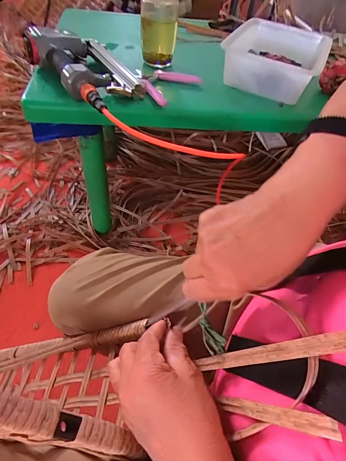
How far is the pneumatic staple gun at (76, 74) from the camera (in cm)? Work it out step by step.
Edges: (24, 29), (145, 94)
True span: about 26.1 cm
Span in the image = sqrt((145 - 24)^2 + (94 - 29)^2) = 137 px
Focal length: about 290 px
Depth = focal length * true span / span in the image = 290 * 26.1 / 137 = 55.2 cm
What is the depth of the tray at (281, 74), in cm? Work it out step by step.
Edges: (220, 44), (320, 74)
True span: about 25.1 cm
Span in the image = sqrt((320 - 220)^2 + (74 - 44)^2) = 104 px
Depth = focal length * true span / span in the image = 290 * 25.1 / 104 = 70.0 cm
